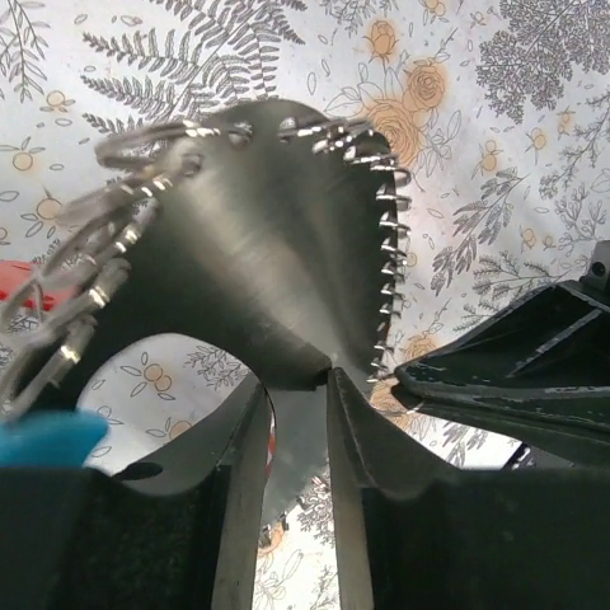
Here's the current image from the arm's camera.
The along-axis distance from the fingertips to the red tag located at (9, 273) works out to eight centimetres.
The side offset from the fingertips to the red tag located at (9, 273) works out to fourteen centimetres left.
